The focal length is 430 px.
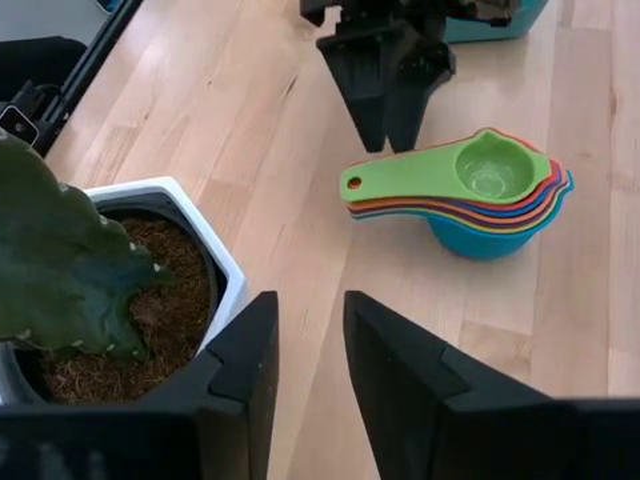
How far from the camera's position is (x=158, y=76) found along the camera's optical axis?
1.485 feet

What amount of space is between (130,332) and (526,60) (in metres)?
0.430

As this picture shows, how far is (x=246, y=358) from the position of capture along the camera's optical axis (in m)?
0.067

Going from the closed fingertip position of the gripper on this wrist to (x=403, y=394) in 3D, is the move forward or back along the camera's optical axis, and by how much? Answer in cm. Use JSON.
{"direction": "back", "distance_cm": 3.8}

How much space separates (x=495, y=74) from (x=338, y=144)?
6.62 inches

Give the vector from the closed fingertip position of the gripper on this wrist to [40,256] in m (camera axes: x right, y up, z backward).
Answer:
(-0.088, 0.012, -0.017)

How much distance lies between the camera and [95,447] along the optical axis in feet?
0.101

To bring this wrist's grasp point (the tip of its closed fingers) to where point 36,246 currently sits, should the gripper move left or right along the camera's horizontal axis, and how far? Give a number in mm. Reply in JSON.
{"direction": "left", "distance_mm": 87}

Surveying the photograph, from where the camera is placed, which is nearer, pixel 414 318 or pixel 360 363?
pixel 360 363

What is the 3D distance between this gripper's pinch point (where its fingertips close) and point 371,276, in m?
0.235

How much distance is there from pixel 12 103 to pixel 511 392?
485 mm

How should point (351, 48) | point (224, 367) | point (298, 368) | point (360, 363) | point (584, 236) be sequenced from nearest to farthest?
point (224, 367), point (360, 363), point (351, 48), point (298, 368), point (584, 236)

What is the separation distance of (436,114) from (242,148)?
185 millimetres

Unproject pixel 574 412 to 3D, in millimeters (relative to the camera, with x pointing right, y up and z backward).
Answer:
(21, -15, -39)

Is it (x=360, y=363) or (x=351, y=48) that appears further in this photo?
(x=351, y=48)

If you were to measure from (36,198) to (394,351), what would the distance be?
0.106 meters

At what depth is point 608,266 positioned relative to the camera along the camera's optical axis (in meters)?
0.336

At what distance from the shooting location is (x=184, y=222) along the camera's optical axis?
8.74 inches

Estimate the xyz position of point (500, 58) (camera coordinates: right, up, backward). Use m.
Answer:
(0.174, 0.177, -0.431)

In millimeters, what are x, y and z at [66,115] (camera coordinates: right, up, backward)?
(-277, 136, -435)

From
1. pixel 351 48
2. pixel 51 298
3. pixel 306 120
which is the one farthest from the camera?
pixel 306 120

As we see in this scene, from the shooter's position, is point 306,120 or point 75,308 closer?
point 75,308

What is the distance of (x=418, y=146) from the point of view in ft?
1.287

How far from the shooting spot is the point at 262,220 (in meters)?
0.368

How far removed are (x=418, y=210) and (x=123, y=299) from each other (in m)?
0.200

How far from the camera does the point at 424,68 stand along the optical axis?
1.124ft

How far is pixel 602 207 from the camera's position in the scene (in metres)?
0.357
